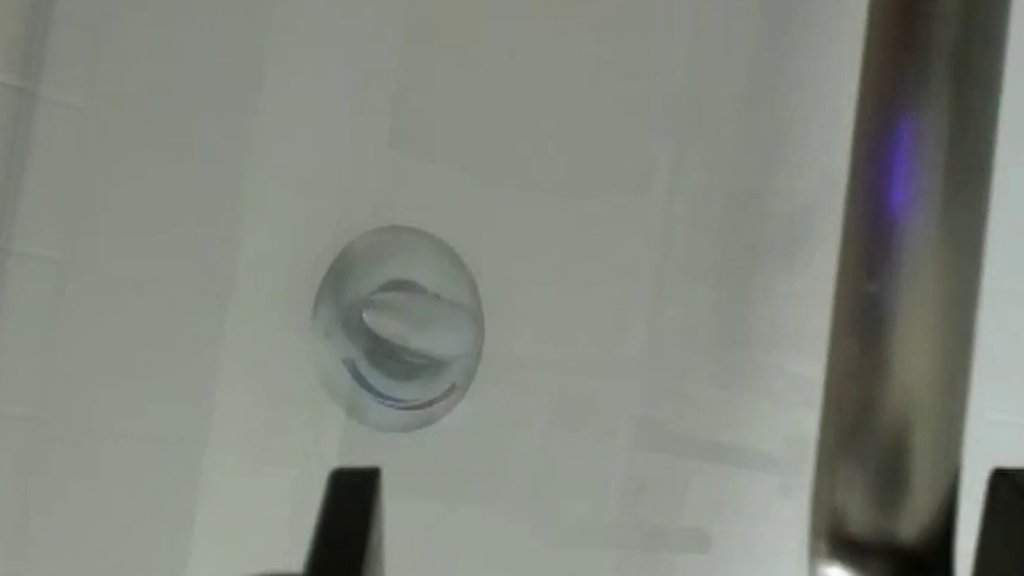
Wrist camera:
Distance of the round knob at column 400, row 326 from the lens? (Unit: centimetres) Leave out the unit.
90.5
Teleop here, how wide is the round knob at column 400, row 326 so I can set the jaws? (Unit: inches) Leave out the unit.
5.8
